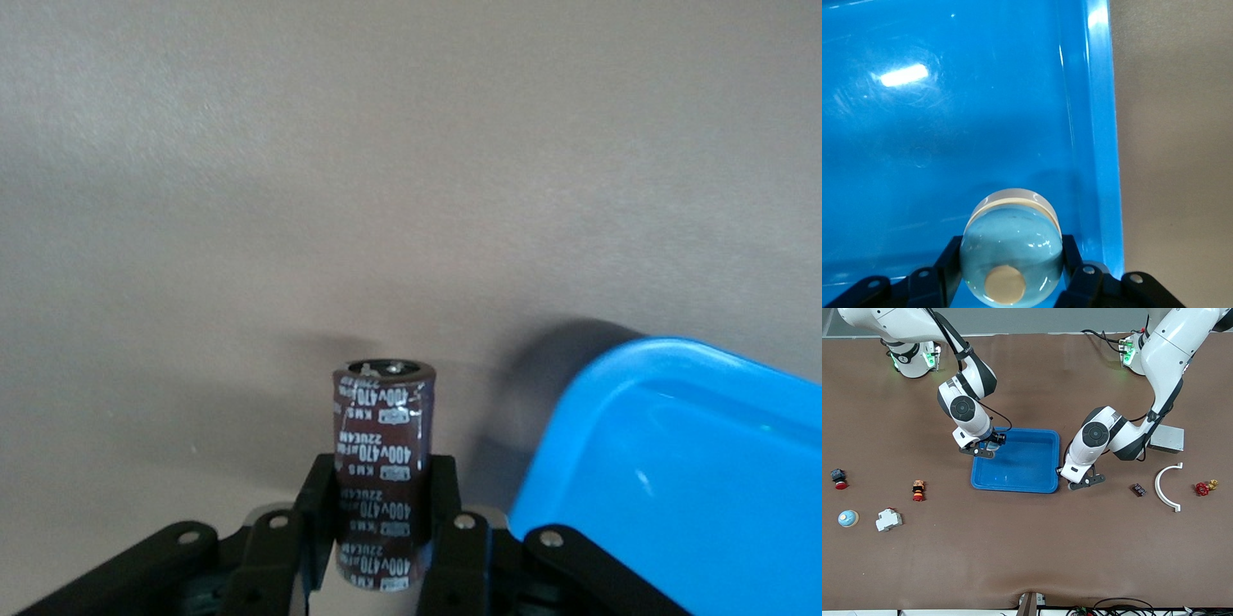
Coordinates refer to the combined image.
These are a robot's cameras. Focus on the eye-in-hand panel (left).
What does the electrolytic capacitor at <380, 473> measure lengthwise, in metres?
0.06 metres.
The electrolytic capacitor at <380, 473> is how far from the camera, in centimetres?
13 centimetres.
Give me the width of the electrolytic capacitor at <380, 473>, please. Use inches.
1 inch.
